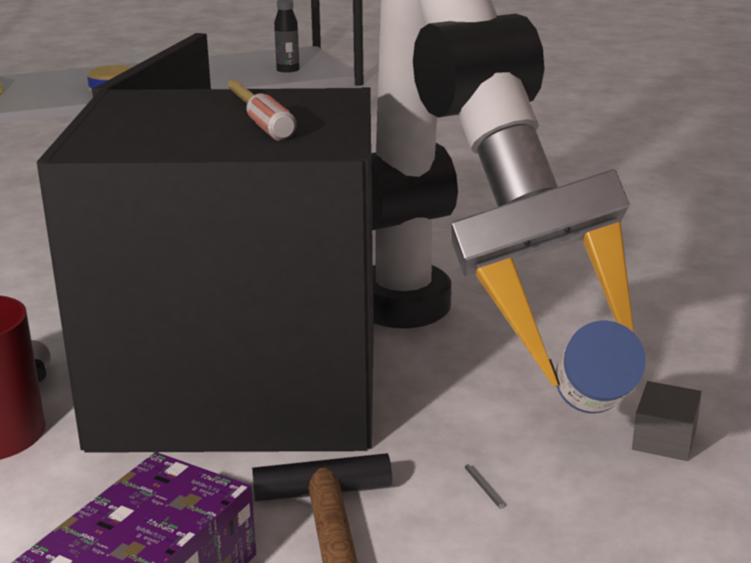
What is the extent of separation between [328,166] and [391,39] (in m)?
0.24

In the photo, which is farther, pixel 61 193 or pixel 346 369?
pixel 346 369

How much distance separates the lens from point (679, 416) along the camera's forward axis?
900mm

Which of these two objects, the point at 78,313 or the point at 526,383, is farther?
the point at 526,383

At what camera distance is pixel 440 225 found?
1.38 m

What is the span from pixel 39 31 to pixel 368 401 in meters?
1.83

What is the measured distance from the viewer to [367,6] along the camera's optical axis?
8.699 ft

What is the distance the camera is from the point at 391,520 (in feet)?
2.75

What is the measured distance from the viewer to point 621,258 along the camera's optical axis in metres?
0.86

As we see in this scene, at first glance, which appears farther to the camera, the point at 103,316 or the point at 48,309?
the point at 48,309

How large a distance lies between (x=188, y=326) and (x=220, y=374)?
0.05m

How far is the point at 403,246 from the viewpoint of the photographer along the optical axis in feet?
3.62

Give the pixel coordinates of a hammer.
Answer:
(325, 494)

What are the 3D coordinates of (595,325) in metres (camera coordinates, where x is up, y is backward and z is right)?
(-0.032, -0.797, 0.163)

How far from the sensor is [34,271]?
49.67 inches

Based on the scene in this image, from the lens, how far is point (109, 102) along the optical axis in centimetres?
96.2

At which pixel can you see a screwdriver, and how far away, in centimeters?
[266, 112], 85.3 centimeters

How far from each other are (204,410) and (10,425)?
16.6cm

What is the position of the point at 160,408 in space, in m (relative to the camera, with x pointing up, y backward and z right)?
(-0.107, -0.905, -0.180)
